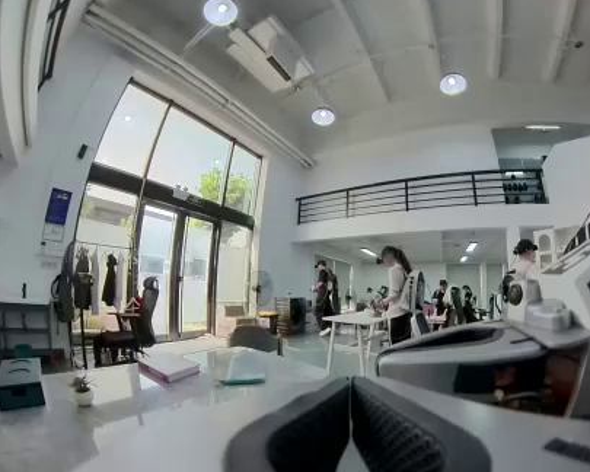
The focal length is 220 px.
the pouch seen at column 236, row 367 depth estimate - 0.80 m
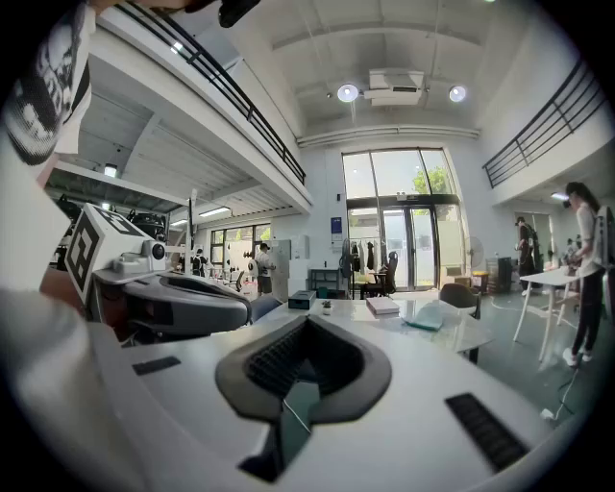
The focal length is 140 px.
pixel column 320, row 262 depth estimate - 3.93 m
